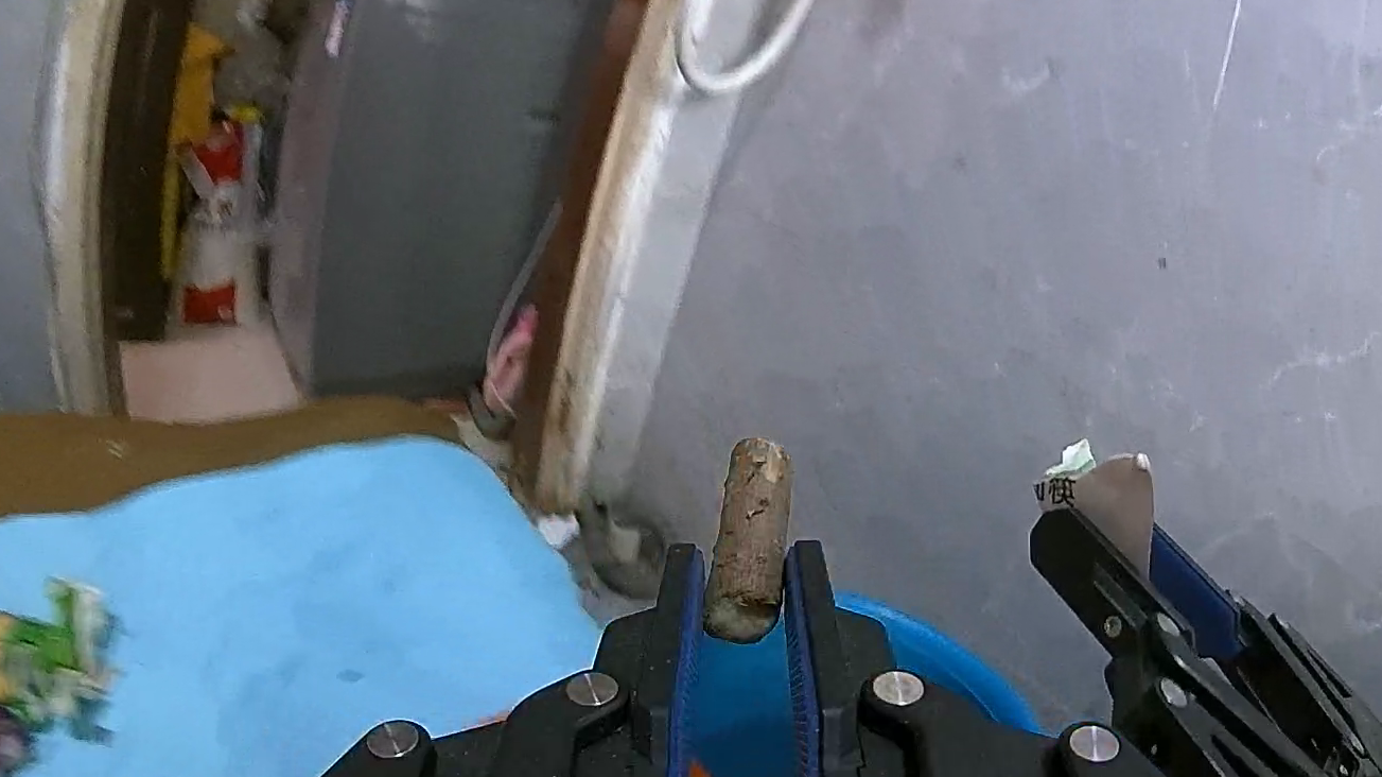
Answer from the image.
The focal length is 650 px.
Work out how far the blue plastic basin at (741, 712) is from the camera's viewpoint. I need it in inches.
Estimated at 17.4 inches.
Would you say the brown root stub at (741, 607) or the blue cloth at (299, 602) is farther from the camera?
The blue cloth is the farther one.
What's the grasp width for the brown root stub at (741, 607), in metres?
Somewhere near 0.013 metres.
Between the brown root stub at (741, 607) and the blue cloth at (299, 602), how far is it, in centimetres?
My estimate is 16.4 centimetres.
